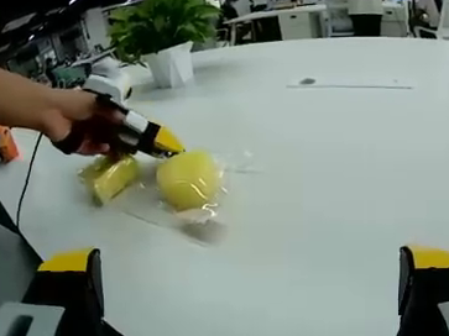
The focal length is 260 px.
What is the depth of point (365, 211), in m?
0.251
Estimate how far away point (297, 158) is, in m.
0.359
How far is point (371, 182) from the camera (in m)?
0.286
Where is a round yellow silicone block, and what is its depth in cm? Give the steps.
Location: (189, 178)
Endpoints: (161, 190), (218, 171)
Size in the image = √((218 - 161)² + (190 - 171)²) = 60 px
True size ≈ 7.5 cm
Depth = focal length × true size / size in the image = 260 × 7.5 / 60 = 32.5 cm
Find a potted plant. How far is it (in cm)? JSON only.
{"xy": [153, 31], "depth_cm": 70.5}
